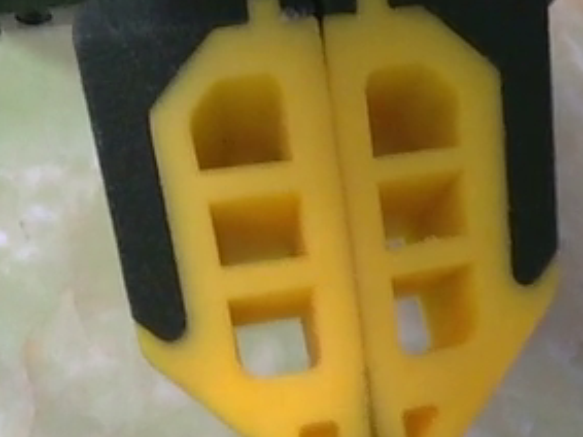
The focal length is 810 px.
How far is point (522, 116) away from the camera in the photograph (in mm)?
95

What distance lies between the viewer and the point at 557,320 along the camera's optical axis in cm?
31.9

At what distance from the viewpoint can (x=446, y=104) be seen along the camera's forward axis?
0.095 metres

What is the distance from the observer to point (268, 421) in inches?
3.75

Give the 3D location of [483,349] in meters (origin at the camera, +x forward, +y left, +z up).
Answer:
(0.097, -0.024, -0.016)

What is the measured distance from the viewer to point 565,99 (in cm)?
37.3

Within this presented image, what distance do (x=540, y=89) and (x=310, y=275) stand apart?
0.115ft

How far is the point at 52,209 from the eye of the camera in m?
0.318

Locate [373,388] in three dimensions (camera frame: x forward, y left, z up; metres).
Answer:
(0.096, -0.010, -0.021)

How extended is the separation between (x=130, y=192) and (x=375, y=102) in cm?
3.1

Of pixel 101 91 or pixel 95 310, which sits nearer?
pixel 101 91

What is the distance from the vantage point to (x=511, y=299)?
9.7 cm

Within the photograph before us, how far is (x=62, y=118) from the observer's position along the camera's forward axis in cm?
33.8

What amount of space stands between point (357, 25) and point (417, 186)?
2.0 cm

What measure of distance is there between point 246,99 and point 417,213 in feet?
0.087

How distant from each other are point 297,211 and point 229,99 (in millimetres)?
15

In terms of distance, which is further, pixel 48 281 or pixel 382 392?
pixel 48 281

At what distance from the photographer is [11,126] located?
13.15 inches

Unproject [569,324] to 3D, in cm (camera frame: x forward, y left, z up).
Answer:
(31.8, -11.3, -4.3)

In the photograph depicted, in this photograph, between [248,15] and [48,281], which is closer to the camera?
[248,15]
